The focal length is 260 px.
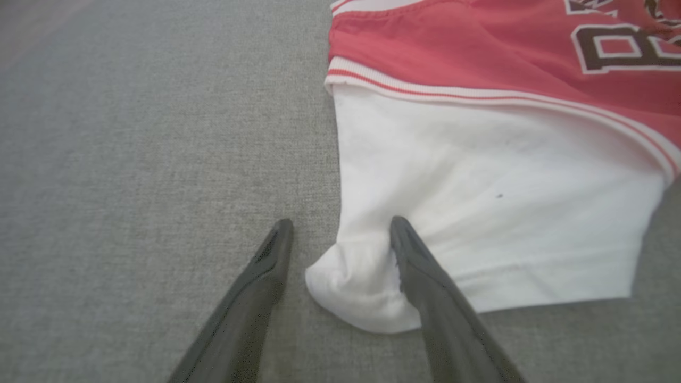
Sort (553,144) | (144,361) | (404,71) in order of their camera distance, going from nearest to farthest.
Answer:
(144,361) < (553,144) < (404,71)

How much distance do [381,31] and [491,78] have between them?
66 millimetres

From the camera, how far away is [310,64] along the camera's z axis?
0.155 meters

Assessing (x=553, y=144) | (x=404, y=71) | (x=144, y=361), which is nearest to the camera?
(x=144, y=361)

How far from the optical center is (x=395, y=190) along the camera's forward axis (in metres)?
0.103

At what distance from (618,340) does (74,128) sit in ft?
0.821

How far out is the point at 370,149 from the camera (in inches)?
4.51

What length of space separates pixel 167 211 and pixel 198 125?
48 mm

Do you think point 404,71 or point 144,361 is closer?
point 144,361

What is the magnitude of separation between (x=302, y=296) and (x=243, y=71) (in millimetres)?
131

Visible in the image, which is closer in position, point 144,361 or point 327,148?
point 144,361

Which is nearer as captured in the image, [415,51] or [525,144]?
[525,144]

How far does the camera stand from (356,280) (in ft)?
0.287

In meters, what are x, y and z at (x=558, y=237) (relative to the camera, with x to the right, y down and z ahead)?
(0.080, 0.019, 0.091)

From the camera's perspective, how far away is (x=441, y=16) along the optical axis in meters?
0.141

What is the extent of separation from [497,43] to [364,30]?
0.072m

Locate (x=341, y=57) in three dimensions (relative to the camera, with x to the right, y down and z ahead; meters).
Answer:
(0.002, -0.069, 0.140)

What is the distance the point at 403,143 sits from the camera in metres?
0.113

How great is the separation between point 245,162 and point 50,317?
0.093 metres

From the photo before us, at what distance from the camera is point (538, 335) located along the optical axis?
0.274 feet

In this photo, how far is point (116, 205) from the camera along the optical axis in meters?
0.110

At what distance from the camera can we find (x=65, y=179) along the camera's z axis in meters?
0.116

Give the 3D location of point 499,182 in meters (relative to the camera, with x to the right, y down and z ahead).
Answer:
(0.066, -0.001, 0.104)
